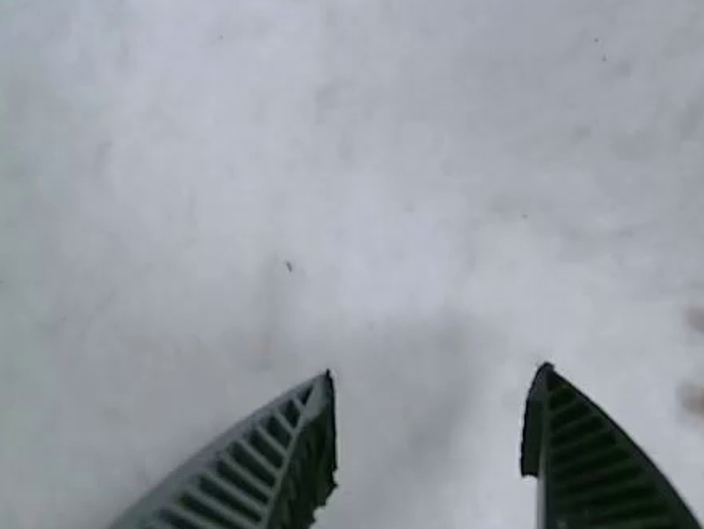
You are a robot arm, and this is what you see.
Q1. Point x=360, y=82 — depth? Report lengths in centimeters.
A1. Close to 14.4 cm.

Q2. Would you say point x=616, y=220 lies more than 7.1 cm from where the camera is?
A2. Yep

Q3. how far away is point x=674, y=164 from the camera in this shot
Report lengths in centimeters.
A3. The depth is 14.0 cm.

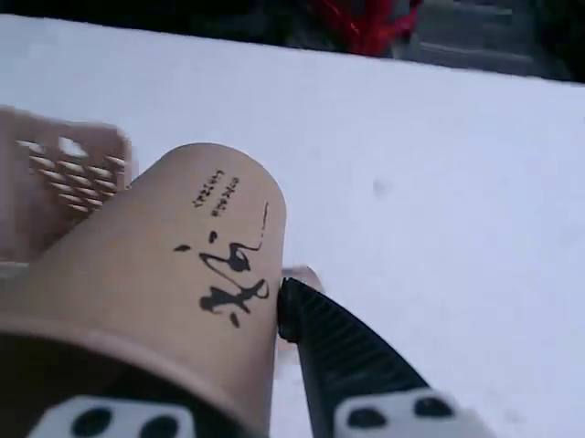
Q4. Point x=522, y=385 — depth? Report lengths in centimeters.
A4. Close to 35.0 cm.

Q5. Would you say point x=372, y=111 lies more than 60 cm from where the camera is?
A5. Nope

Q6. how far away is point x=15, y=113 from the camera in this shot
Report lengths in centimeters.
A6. The depth is 22.0 cm.

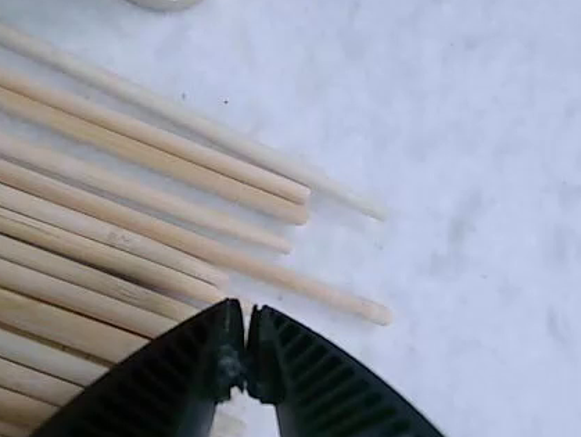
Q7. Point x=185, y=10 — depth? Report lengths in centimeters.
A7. Close to 18.8 cm.

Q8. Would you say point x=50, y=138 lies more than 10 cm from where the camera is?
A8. Yep

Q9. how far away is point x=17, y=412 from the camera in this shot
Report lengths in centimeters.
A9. The depth is 14.5 cm.

